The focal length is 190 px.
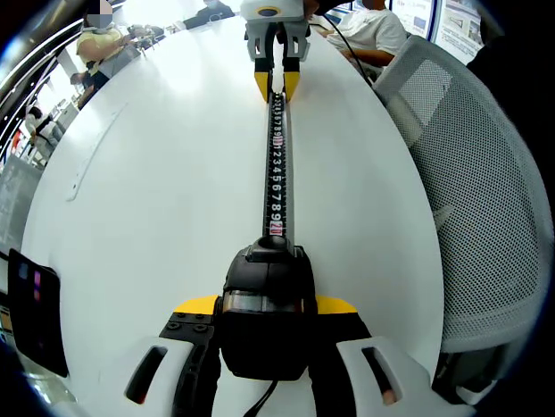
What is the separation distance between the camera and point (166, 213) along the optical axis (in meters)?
0.19

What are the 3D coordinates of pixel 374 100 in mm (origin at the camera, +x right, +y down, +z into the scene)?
(170, -188, 258)

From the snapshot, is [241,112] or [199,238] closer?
[199,238]

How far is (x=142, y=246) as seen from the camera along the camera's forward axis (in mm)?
171

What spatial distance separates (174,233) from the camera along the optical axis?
0.591 ft

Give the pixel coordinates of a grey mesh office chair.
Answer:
[473,171]

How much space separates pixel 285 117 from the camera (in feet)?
0.73

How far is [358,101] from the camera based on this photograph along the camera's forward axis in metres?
0.26

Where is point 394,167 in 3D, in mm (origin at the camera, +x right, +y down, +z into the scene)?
(150, -53, 203)

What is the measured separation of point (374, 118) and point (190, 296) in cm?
33.3

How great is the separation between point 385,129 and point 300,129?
0.13 m

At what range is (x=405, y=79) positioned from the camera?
0.21 meters

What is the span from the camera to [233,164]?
0.21 metres

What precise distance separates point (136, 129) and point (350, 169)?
0.38 m

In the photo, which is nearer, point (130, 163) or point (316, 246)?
point (316, 246)

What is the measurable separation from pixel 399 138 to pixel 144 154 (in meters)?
0.39

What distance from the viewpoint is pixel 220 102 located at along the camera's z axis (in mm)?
269

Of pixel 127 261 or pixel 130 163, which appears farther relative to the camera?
pixel 130 163
